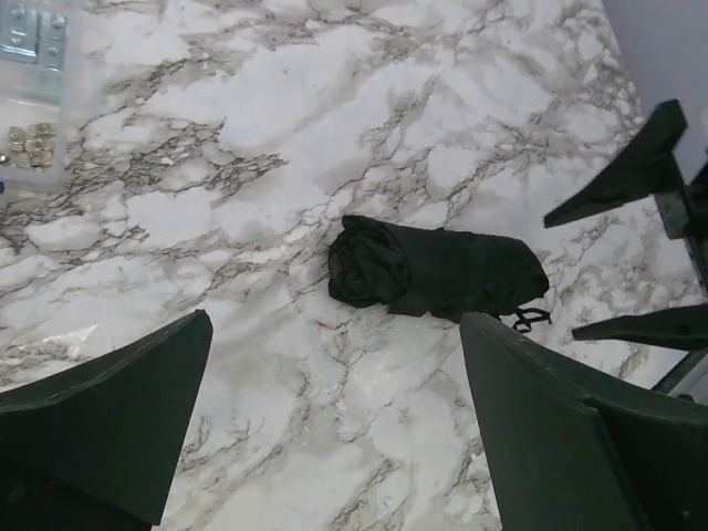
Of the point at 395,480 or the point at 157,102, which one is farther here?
the point at 395,480

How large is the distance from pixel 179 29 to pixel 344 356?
11.40 inches

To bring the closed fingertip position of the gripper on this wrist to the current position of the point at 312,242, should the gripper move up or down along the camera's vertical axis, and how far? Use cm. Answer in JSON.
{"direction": "up", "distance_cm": 4.2}

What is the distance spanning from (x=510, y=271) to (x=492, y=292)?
0.026 m

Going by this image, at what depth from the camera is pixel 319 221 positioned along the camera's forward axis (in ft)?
1.189

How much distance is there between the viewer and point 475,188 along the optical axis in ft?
1.467

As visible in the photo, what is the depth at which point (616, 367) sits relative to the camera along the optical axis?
50.4 cm

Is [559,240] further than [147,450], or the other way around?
[559,240]

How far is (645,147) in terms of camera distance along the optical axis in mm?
266

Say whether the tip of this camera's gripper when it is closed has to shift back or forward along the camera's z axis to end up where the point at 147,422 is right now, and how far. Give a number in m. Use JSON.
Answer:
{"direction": "back", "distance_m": 0.047}

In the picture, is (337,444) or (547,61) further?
(547,61)

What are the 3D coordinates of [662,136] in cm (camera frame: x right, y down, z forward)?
(18.1, -8.0, 25.5)

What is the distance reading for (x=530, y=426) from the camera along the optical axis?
9.4 cm

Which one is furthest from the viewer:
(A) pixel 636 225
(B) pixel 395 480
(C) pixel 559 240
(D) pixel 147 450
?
(A) pixel 636 225

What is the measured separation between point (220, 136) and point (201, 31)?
0.291 feet

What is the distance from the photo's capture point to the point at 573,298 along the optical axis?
0.489 meters

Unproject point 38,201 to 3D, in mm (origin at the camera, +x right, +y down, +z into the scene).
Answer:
(-206, -44, 276)

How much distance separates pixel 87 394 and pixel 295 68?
1.173ft

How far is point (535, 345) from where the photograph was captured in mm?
109

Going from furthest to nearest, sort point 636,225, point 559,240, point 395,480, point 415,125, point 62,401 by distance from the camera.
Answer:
point 636,225
point 559,240
point 415,125
point 395,480
point 62,401

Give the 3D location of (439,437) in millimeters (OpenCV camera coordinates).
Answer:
(73, 148, 382)

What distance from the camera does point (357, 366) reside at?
35.8cm

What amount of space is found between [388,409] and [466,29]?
415 mm

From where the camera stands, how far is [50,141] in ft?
0.925

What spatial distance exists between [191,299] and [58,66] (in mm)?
183

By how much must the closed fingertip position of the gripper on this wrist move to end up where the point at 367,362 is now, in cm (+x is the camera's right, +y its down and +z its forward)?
(1.5, 5.8, 21.3)

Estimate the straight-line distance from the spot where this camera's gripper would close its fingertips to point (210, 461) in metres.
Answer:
0.209
